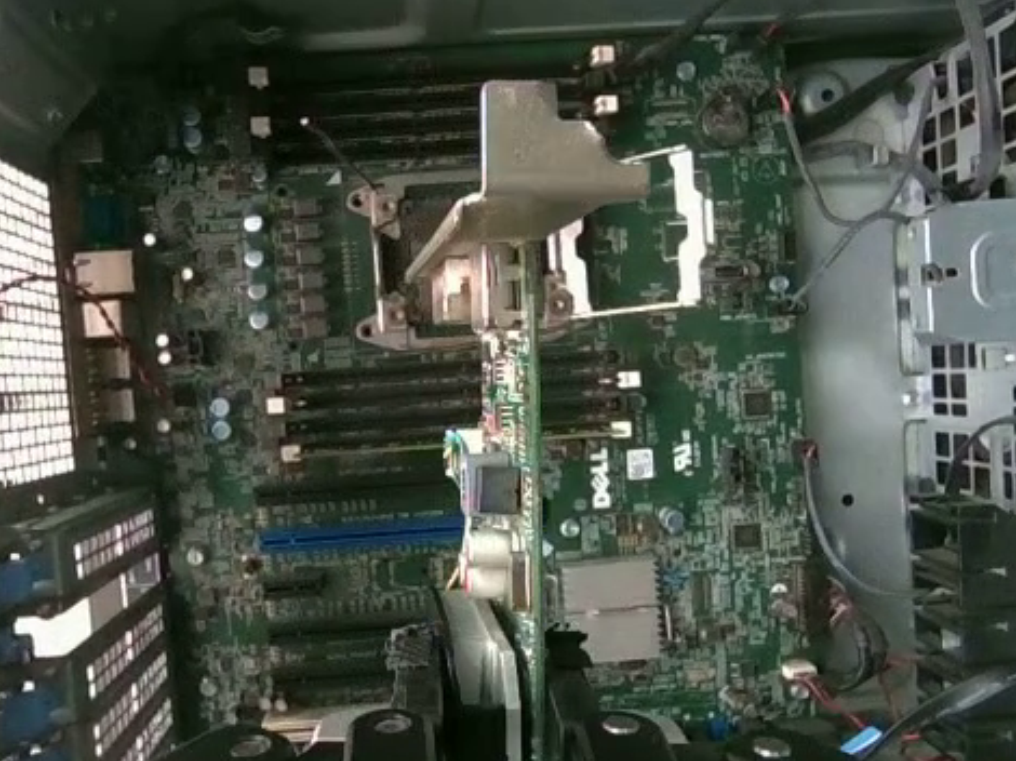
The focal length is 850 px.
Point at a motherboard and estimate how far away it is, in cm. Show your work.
Pixel: (292, 178)
Edge pixels: (161, 409), (798, 383)
Size in the image = sqrt((798 - 161)^2 + (409 - 383)^2) = 638 px
Real size: about 27.9 cm
Distance from the camera = focal length * real size / size in the image = 850 * 27.9 / 638 = 37.2 cm
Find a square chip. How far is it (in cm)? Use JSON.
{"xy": [757, 405], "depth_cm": 37.5}
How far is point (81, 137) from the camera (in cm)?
34.0
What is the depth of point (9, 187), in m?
0.296
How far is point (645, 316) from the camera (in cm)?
37.2
